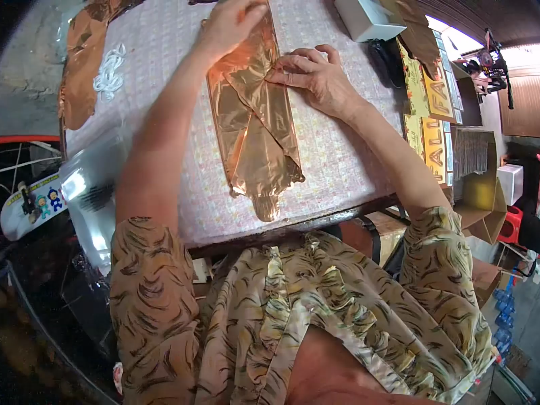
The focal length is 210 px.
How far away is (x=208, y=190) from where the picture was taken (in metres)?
0.336

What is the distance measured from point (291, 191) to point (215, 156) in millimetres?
140

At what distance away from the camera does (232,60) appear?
307mm

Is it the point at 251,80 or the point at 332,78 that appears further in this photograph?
the point at 251,80

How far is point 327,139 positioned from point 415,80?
23.5cm

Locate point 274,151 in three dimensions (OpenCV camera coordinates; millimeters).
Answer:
(8, -84, 334)

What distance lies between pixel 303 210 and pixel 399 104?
0.947 feet

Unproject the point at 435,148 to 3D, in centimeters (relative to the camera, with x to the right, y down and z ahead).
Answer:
(36.4, -12.1, 34.1)

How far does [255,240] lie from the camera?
349 mm

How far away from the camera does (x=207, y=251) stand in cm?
34.5

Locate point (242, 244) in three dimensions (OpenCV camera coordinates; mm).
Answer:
(-47, 72, 349)

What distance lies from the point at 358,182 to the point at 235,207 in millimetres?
221

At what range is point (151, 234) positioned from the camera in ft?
0.601

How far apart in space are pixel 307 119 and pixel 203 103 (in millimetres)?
179

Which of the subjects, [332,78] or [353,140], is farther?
[353,140]

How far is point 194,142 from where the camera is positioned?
0.320 m

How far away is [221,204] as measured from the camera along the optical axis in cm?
34.2

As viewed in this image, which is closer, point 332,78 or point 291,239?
point 332,78

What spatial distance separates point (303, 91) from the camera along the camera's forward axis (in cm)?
31.8

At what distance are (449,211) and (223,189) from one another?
14.61 inches

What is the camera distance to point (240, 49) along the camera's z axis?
11.84 inches
